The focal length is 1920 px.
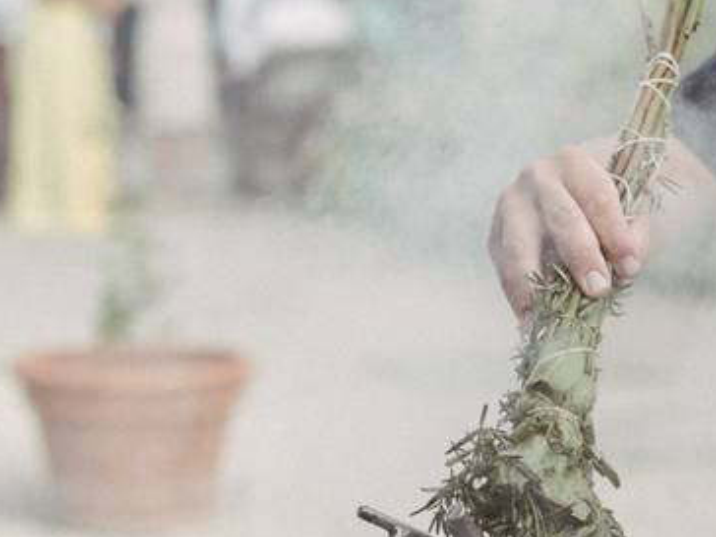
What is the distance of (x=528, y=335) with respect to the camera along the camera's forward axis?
2110mm

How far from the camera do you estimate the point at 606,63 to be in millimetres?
9918

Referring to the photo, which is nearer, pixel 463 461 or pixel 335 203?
pixel 463 461

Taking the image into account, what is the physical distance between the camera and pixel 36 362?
710cm

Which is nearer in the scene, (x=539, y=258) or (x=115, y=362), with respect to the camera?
(x=539, y=258)

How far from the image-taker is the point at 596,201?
2.13 meters

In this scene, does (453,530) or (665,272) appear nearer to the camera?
(453,530)

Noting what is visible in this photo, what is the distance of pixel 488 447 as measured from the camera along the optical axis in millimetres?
1985

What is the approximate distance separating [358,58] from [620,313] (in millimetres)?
13799

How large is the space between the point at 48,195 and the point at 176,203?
143 cm

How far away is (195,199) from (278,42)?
1.51 metres

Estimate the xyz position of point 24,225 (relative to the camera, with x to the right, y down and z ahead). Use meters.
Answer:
(-2.53, -0.33, 14.74)

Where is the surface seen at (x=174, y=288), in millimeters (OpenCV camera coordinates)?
(-1108, 120, 11644)

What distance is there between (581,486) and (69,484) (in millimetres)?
5311

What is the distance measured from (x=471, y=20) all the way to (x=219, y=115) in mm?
4784

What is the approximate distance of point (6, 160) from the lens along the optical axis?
16658 millimetres

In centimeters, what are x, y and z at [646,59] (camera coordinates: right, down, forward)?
(34, -24, 225)

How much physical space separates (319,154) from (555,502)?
1259 cm

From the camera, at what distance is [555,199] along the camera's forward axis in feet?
7.08

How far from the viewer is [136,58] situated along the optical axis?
15438 millimetres

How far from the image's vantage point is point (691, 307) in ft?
32.9

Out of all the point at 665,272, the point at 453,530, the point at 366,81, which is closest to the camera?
the point at 453,530

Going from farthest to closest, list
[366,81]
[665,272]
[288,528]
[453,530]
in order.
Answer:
[366,81]
[665,272]
[288,528]
[453,530]
